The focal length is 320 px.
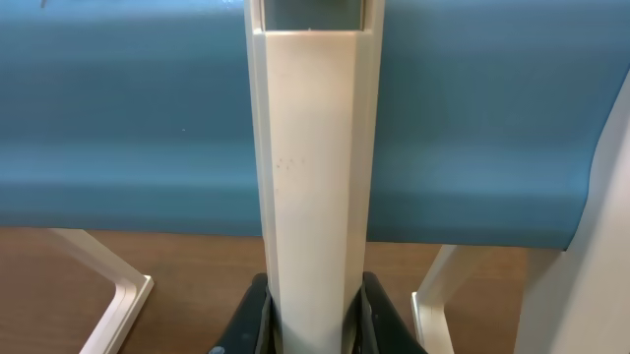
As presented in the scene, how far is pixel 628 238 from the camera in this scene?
0.249 ft

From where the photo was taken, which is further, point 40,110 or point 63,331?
point 63,331

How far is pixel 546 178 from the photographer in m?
0.087

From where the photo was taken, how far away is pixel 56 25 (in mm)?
89

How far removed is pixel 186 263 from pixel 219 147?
1.014ft

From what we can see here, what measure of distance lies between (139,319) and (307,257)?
32.2cm

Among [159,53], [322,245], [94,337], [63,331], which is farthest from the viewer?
[63,331]

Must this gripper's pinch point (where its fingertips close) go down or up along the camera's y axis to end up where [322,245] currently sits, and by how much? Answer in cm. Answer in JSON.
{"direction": "up", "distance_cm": 1.6}

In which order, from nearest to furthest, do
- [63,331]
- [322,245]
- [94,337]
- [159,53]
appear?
[322,245] < [159,53] < [94,337] < [63,331]

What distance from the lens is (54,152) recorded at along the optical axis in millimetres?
107

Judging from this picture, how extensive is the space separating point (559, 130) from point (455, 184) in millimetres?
29

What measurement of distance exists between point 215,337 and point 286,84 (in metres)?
0.304

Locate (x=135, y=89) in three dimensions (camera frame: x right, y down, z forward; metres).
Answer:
(-0.052, -0.026, 0.094)

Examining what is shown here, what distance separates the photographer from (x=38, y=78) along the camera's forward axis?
0.096m

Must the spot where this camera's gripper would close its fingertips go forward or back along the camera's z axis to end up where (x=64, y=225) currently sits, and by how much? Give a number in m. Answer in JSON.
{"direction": "forward", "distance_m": 0.018}

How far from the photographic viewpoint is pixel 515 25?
0.250 feet

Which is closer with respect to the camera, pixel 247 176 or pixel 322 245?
pixel 322 245

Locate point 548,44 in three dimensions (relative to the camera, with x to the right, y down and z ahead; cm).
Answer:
(5.7, -3.2, 7.7)

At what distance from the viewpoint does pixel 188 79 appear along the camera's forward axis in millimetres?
91

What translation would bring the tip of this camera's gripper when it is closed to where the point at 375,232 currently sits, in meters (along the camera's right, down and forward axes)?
(0.019, -0.014, 0.002)

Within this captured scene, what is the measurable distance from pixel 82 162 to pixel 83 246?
0.186 metres

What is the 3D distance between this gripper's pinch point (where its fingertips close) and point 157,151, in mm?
64

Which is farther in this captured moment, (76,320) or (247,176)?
(76,320)

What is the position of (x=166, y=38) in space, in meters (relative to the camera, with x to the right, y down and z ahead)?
(-0.040, -0.038, 0.087)

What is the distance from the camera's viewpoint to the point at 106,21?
3.42 inches

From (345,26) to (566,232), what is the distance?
8.6 centimetres

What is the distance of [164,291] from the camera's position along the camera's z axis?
0.338m
